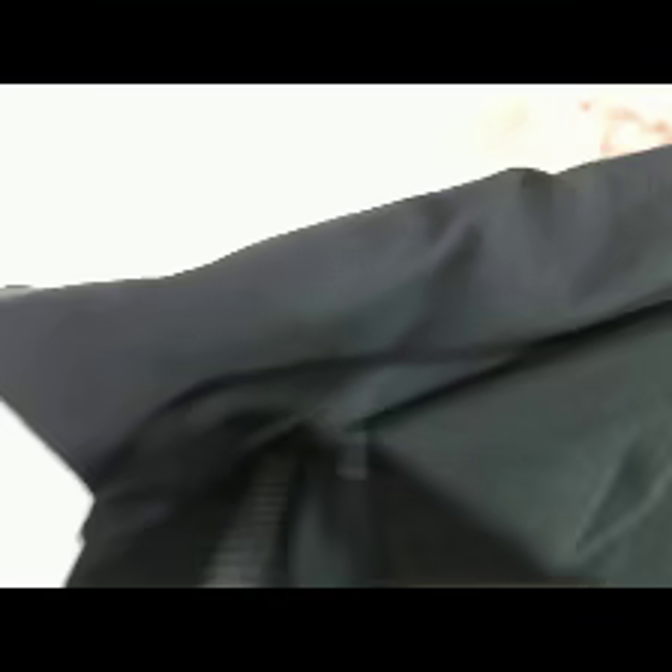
### Tell me if pixel (64, 547) is beyond 8.9 cm from the camera. Yes or no?
Yes.

